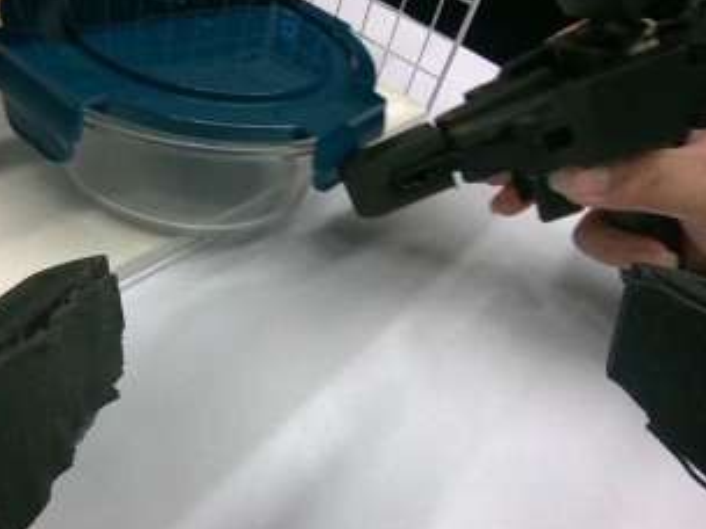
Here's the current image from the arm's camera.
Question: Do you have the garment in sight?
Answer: Nope

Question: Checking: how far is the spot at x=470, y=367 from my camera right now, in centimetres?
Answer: Approx. 23.4 cm

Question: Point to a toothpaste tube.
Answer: No toothpaste tube in view

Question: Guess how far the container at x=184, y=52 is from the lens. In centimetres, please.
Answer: Approx. 21.2 cm

